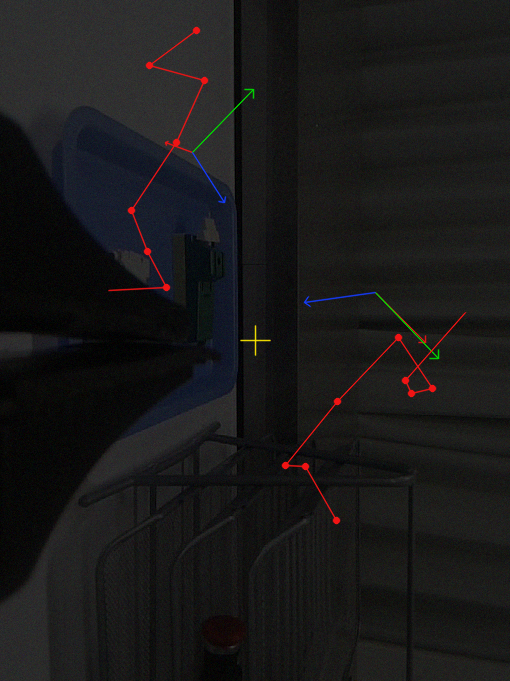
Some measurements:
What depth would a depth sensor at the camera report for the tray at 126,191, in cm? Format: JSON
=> {"result_cm": 48.9}
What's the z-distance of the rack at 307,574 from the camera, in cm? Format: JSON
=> {"result_cm": 54.7}
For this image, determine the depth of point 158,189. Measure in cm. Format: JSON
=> {"result_cm": 54.6}
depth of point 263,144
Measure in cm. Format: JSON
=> {"result_cm": 74.2}
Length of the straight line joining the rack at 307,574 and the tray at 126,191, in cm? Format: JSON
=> {"result_cm": 42.3}
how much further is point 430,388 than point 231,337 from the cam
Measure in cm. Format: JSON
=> {"result_cm": 55.2}
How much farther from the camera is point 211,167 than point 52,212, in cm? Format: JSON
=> {"result_cm": 60.8}
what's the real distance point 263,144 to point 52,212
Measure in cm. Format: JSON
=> {"result_cm": 72.6}
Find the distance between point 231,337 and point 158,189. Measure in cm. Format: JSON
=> {"result_cm": 21.4}
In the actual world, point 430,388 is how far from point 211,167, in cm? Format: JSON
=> {"result_cm": 79.2}
